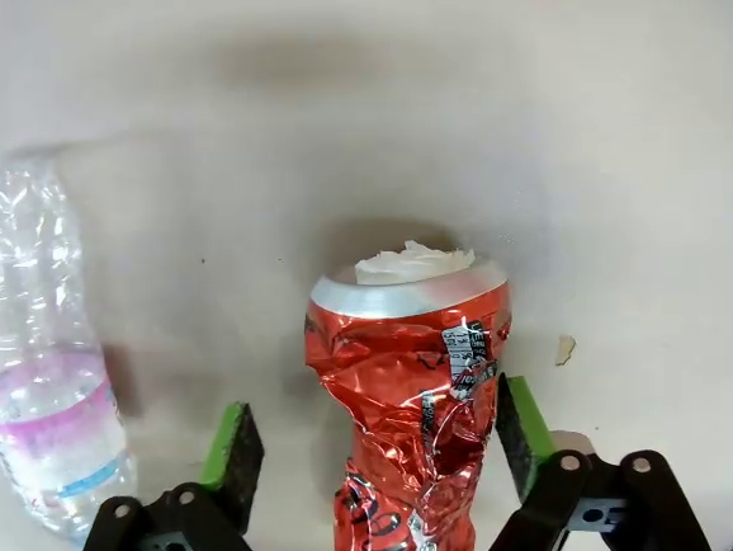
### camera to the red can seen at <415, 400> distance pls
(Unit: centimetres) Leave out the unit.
11.7

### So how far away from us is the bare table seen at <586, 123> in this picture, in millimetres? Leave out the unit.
137

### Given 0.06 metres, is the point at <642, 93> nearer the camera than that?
No.

